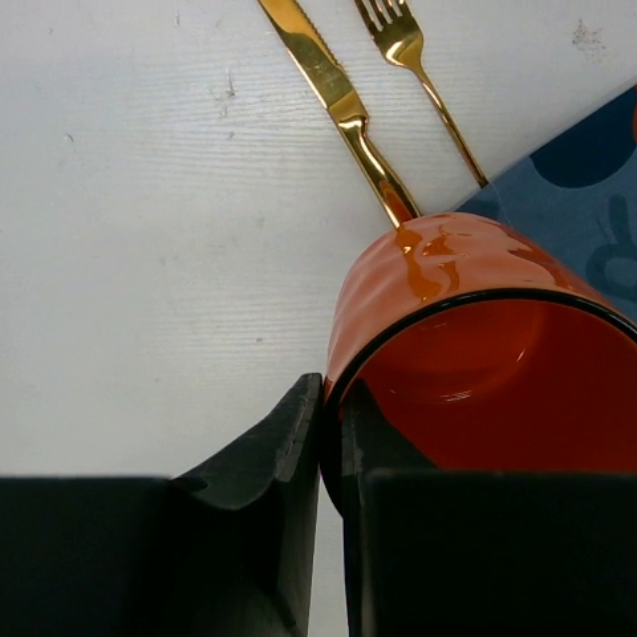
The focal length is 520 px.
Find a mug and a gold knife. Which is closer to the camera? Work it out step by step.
Mug: at (487, 352), depth ≈ 19.9 cm
Gold knife: at (313, 59), depth ≈ 27.4 cm
Depths: 19.9 < 27.4
Closer to the camera: mug
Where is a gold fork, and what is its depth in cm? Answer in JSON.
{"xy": [393, 27], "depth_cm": 26.9}
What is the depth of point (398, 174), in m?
0.294
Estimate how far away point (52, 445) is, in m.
0.355
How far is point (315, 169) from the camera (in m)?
0.294
